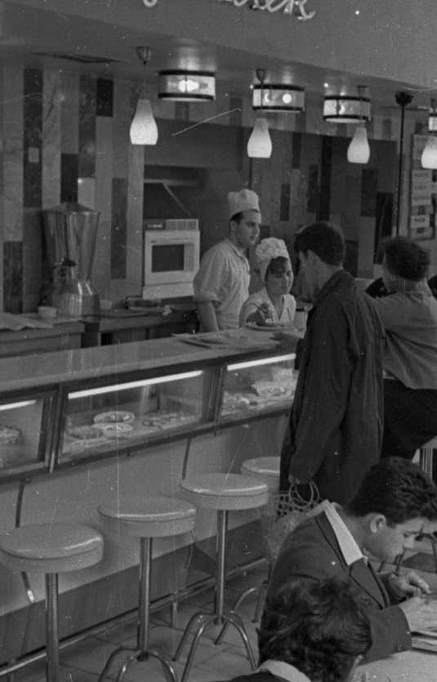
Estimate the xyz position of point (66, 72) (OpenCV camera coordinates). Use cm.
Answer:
(-71, -126, 593)

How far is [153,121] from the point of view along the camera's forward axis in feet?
16.2

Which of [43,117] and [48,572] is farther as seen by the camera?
[43,117]

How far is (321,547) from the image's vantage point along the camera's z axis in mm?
2389

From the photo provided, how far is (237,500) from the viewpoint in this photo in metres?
3.82

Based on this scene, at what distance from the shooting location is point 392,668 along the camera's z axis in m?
2.30

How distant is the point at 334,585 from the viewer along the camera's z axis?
1735 mm

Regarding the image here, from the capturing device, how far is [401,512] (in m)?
2.38

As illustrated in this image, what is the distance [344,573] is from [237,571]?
2169mm

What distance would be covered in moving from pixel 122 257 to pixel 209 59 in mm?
2630

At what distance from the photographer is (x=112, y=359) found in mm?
3882

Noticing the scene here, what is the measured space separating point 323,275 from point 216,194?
1.49 m

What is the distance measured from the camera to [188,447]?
168 inches

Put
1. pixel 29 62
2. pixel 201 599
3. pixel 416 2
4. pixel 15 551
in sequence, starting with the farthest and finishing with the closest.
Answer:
pixel 29 62 > pixel 201 599 > pixel 416 2 > pixel 15 551

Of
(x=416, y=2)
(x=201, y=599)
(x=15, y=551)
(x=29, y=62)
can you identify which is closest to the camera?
(x=15, y=551)

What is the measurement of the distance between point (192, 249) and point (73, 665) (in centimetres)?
258

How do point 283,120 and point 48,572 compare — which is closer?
point 48,572

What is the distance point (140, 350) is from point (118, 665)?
1.03 meters

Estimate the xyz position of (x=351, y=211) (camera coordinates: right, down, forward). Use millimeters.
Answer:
(454, -438, 4226)

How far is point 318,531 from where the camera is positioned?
7.91ft

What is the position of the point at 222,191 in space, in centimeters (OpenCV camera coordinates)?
(2, -59, 498)

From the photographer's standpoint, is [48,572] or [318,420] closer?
[48,572]

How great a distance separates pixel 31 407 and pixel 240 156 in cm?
157
